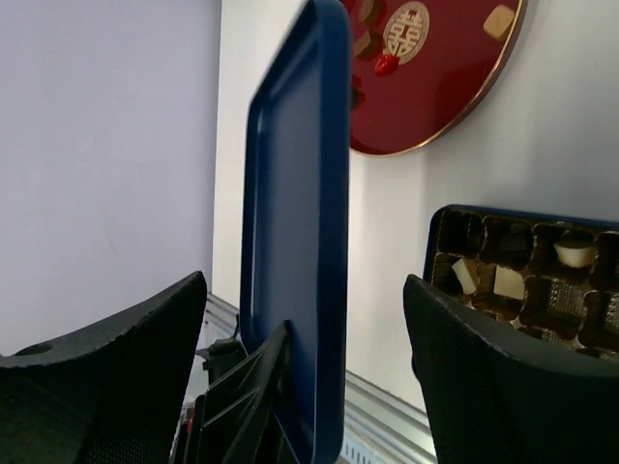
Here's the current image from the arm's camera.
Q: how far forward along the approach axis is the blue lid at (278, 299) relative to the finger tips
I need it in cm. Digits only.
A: 4.5
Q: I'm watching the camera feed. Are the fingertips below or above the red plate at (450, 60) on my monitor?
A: Below
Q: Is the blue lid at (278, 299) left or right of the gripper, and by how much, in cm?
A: 1.9 left
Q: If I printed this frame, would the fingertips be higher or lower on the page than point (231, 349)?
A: Higher
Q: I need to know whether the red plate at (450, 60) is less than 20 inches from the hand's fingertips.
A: Yes
